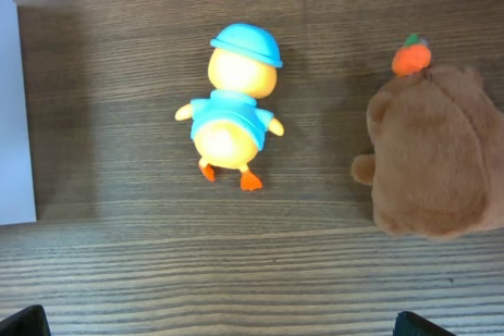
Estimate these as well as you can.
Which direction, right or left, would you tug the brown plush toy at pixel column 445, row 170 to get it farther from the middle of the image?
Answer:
Right.
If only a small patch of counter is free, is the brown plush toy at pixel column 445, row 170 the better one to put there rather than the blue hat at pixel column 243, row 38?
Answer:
No.
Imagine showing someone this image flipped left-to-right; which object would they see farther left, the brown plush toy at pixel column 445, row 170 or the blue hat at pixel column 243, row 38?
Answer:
The brown plush toy.
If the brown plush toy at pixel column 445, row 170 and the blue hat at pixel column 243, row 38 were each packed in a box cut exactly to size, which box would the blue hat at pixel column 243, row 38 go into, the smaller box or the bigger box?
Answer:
The smaller box.
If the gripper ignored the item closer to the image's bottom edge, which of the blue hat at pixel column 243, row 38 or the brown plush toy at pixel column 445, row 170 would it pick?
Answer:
The blue hat.
